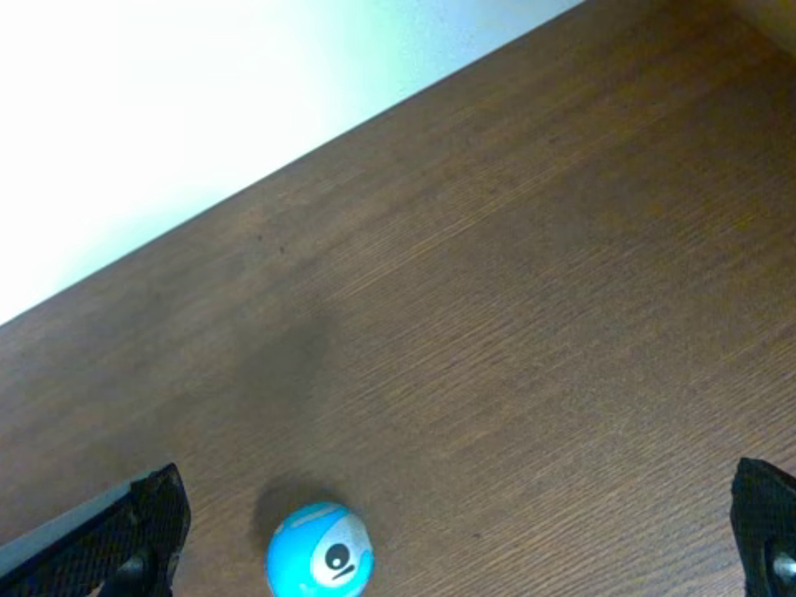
Prompt: How far must the end effector travel sideways and vertically to aim directly at the blue ball (cm)? Tell me briefly.
Response: It needs 6.6 cm to the left and 17.1 cm down.

Prompt: Teleop check — nudging the hand 7 cm forward, would it still be short of the blue ball?
Response: Yes

